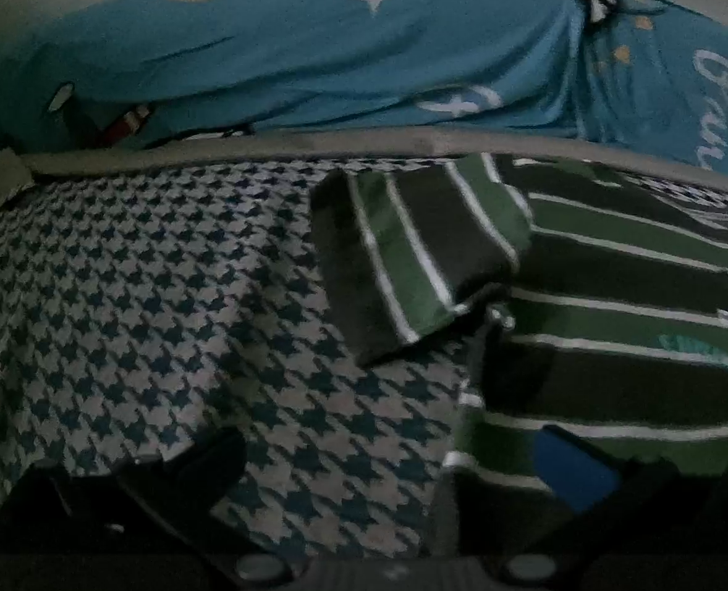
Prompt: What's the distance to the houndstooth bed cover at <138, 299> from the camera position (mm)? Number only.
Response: 276

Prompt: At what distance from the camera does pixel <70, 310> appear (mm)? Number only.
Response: 269

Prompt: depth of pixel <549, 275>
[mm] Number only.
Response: 260

